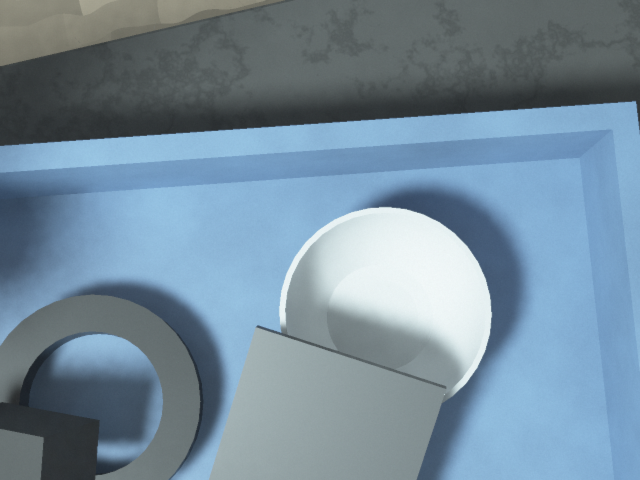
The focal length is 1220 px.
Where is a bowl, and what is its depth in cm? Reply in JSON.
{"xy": [391, 295], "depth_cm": 67.8}
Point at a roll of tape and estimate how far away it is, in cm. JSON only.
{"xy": [139, 332], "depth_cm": 65.2}
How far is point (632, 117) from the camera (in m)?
0.626
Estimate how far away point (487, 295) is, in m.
0.640
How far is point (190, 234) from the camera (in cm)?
68.4
